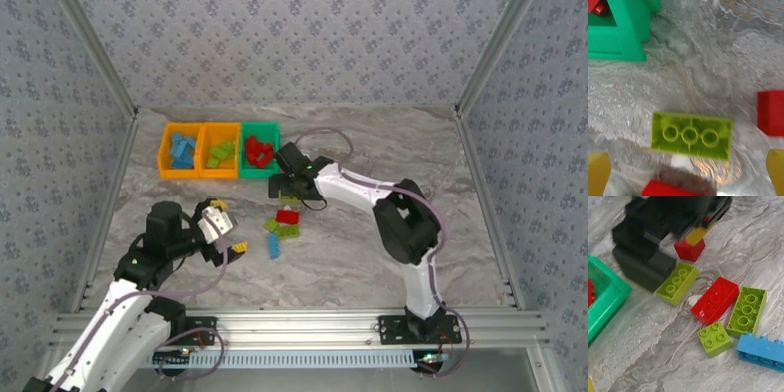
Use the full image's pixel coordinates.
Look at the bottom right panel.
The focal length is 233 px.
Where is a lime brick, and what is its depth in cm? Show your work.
Pixel: (677, 282)
Edge pixels: (664, 301), (693, 264)
Size in the image = √((693 - 664)² + (301 - 264)²) = 47 px
Real size ≈ 6.9 cm
Distance = focal length × real size / size in the image = 233 × 6.9 / 47 = 34.2 cm
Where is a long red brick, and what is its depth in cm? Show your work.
Pixel: (715, 299)
Edge pixels: (699, 320), (732, 282)
Size in the image = √((732 - 699)² + (320 - 282)²) = 50 px
Real size ≈ 6.8 cm
Distance = focal length × real size / size in the image = 233 × 6.8 / 50 = 31.7 cm
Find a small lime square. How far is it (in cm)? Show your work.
Pixel: (715, 338)
Edge pixels: (708, 326), (721, 352)
Size in the image = √((721 - 708)² + (352 - 326)²) = 29 px
Real size ≈ 3.5 cm
Distance = focal length × real size / size in the image = 233 × 3.5 / 29 = 28.1 cm
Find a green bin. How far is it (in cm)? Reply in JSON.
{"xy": [601, 314], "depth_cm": 32.2}
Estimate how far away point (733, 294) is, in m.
0.30
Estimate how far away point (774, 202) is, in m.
0.41
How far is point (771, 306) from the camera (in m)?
0.30
